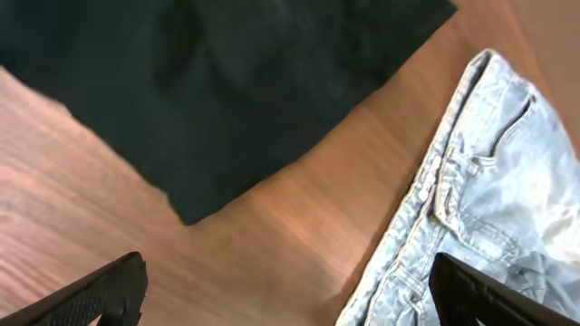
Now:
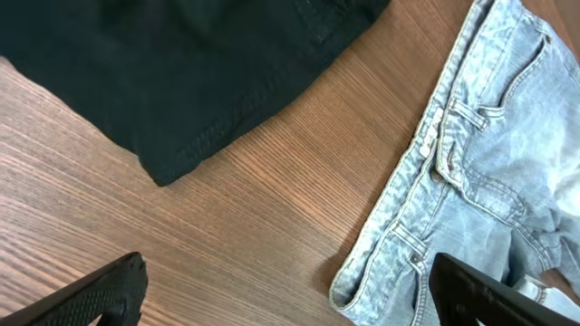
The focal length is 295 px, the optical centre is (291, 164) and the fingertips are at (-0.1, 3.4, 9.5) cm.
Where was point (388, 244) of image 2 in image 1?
[389, 285]
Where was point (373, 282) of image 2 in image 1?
[376, 322]
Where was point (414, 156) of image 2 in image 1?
[414, 200]
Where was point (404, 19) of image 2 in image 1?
[409, 77]
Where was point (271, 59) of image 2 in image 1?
[294, 114]
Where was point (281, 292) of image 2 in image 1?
out of view
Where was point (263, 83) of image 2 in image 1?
[286, 134]
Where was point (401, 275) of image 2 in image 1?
[401, 315]
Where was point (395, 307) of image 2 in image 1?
out of view
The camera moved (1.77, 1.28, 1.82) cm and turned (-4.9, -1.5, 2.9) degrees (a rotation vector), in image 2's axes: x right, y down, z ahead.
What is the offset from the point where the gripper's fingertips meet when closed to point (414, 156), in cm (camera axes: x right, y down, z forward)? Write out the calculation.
Same point in image 1: (414, 200)
Lens distortion: small, but the parallax is too slight for a reliable depth
Estimated depth ≈ 28.3 cm
Right of the camera = (x - centre x) · depth / focal length = (414 - 291) · 28.3 / 295 = 11.8 cm
Down from the camera = (y - centre y) · depth / focal length = (156 - 164) · 28.3 / 295 = -0.8 cm
From the fingertips = (right, down, depth) - fingertips = (11.8, -0.8, 28.3) - (-0.1, 3.4, 9.5) = (11.9, -4.2, 18.8) cm
Would the fingertips close on that exact spot? no
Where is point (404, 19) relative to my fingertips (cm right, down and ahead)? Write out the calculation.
Same point in image 1: (409, 77)
Lens distortion: small
Corrected for the turn = (409, 77) rotated by (4.9, 1.5, -2.9) degrees = (416, 41)
Disparity in y = 41 - 19 = 22 px
Pixels from centre = 41 - 164 = -123 px
Depth = (focal length · move down - pixels from centre · move ahead) / disparity = (295 · 1.28 - (-123) · 1.82) / 22 = (377.6 - (-223.86)) / 22 = 601.46 / 22 = 27.3 cm
Right of the camera ≈ 10.6 cm
Down from the camera ≈ -13.6 cm
From the fingertips = (right, down, depth) - fingertips = (10.6, -13.6, 27.3) - (-0.1, 3.4, 9.5) = (10.7, -17.0, 17.8) cm
Would the fingertips close on that exact spot? no
